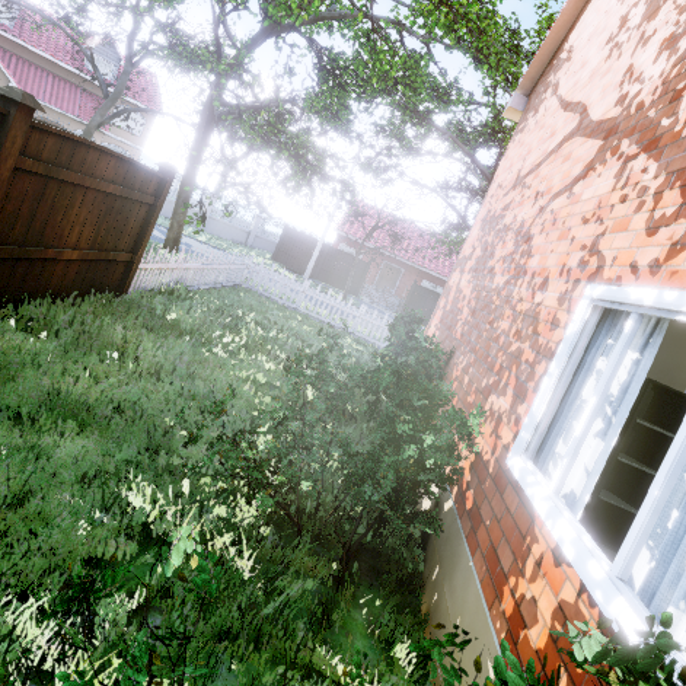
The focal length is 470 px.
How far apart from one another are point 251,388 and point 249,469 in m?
2.81

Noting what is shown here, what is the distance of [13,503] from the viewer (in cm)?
319

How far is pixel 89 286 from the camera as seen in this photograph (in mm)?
7403

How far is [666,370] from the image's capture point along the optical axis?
182 inches

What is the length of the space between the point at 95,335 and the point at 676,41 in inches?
266

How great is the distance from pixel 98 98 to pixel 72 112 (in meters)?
3.06

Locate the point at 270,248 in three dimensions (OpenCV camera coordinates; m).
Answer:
(-5.31, -7.24, 34.75)

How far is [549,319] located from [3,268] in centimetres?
592

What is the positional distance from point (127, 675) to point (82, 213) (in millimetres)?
6307

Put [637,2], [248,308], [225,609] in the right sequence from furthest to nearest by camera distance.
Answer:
[248,308] → [637,2] → [225,609]

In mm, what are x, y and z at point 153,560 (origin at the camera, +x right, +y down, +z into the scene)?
(-1237, 1413, 3374)

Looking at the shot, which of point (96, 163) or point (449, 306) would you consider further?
point (449, 306)

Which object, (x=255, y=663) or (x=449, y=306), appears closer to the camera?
(x=255, y=663)

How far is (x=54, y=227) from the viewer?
238 inches

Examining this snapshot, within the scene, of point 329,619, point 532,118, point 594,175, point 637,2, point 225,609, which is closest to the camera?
point 225,609

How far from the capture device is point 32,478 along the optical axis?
3.29 m

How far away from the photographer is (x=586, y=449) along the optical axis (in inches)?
109

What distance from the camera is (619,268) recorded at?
2.84m

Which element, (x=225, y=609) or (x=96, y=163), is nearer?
(x=225, y=609)

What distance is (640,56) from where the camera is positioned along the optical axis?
3.84 metres

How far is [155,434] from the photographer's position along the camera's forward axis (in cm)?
447

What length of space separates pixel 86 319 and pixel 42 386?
7.55 feet

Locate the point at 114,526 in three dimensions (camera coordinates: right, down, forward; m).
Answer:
(-1.47, 1.16, 3.30)
